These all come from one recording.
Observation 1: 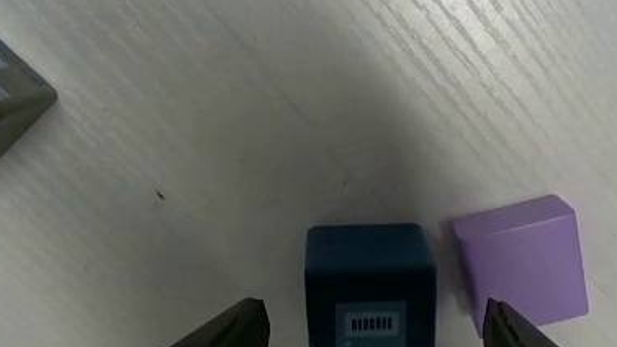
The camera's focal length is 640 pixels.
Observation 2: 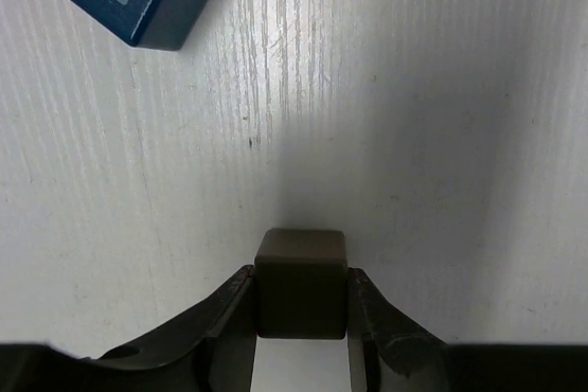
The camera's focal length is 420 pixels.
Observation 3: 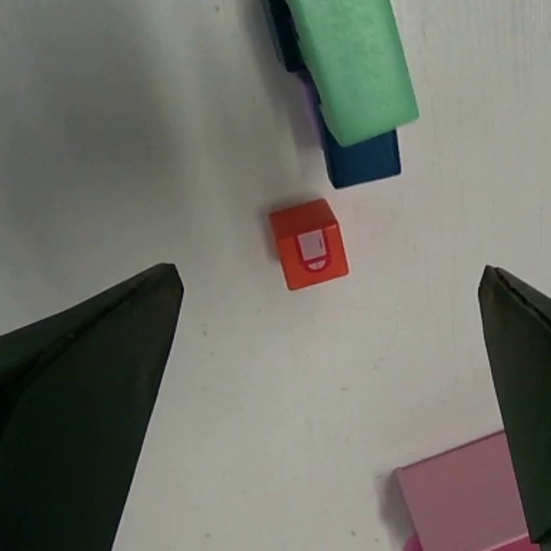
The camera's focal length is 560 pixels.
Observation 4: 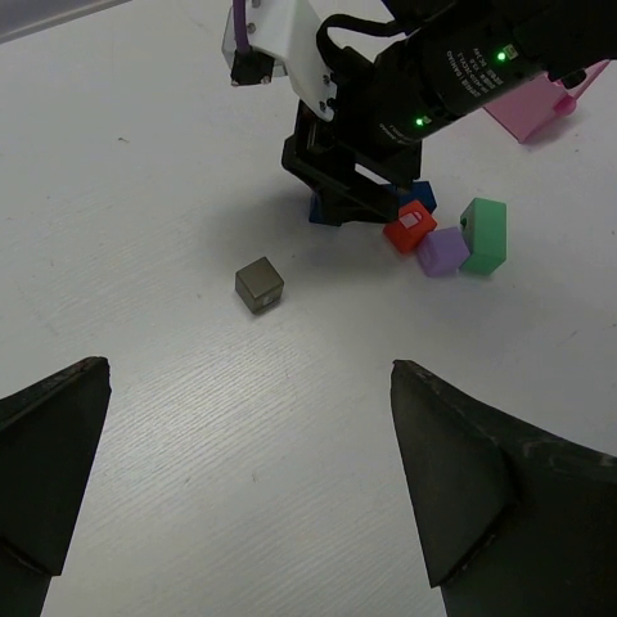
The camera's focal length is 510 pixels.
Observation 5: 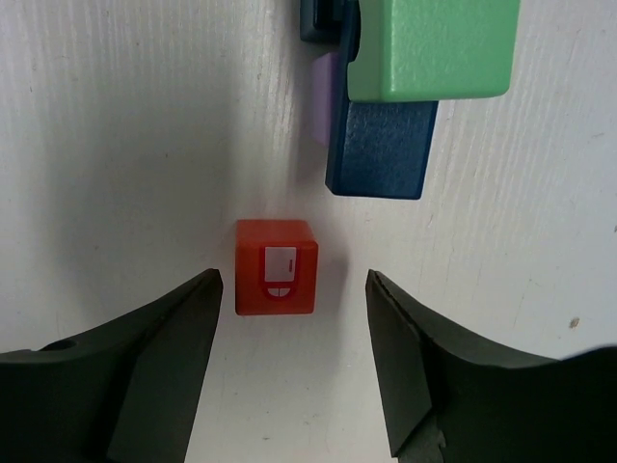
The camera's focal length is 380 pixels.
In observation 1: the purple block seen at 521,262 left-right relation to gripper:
right
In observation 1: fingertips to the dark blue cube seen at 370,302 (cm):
0.7
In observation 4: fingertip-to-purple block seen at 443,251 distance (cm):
32.2
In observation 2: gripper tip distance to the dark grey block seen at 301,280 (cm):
2.0
